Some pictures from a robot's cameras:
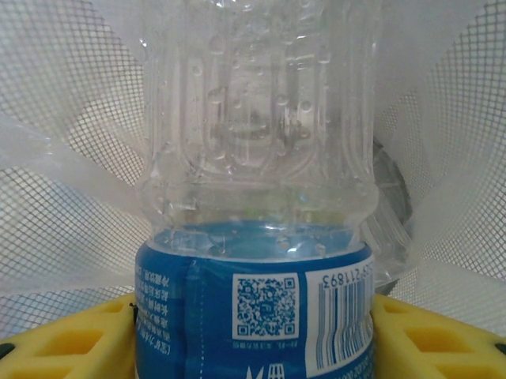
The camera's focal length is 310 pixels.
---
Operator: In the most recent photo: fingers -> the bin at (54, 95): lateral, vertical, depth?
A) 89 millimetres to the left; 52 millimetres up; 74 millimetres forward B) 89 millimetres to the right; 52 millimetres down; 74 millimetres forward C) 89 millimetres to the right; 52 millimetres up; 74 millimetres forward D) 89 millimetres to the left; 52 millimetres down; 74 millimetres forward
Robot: A) 89 millimetres to the left; 52 millimetres up; 74 millimetres forward
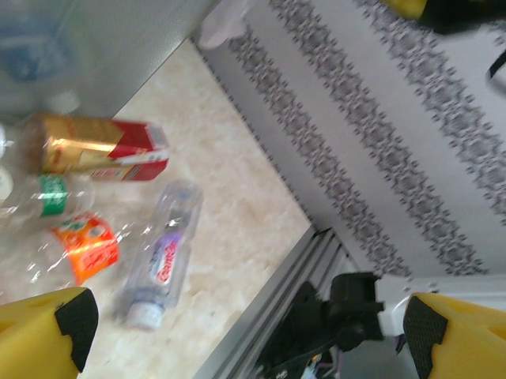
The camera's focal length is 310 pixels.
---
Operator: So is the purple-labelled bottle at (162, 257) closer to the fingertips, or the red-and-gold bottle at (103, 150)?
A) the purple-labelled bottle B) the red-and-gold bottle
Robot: A) the purple-labelled bottle
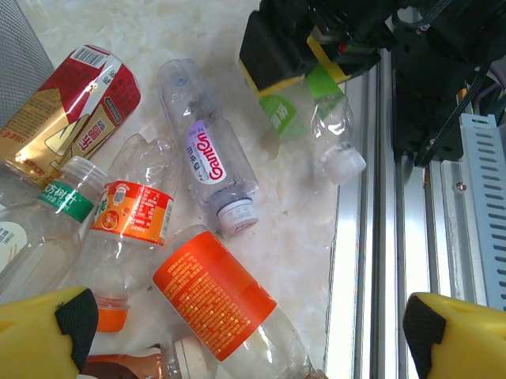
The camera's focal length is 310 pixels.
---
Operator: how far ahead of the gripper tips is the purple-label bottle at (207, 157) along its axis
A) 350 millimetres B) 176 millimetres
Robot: B) 176 millimetres
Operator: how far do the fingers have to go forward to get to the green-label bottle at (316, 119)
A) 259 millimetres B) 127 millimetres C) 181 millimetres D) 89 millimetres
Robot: C) 181 millimetres
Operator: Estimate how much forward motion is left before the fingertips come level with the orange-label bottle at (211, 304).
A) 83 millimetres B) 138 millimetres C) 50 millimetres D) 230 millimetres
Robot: A) 83 millimetres
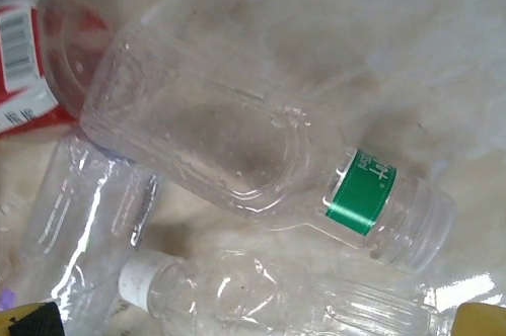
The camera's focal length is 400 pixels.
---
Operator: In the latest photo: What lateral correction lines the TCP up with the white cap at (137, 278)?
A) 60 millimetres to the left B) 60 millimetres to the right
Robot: A) 60 millimetres to the left
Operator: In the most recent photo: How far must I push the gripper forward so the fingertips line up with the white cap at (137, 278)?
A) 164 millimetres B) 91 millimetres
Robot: B) 91 millimetres
